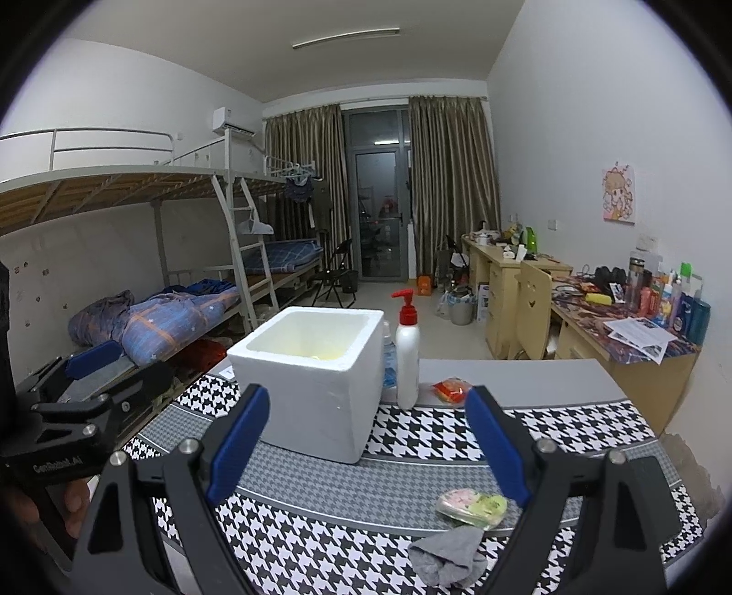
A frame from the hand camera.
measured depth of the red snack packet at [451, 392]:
44.5 centimetres.
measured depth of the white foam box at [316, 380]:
29.4 centimetres.
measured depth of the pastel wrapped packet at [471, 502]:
23.2 centimetres.
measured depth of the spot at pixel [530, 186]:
214.7 centimetres.
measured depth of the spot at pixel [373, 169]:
361.8 centimetres.
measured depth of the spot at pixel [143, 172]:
99.6 centimetres.
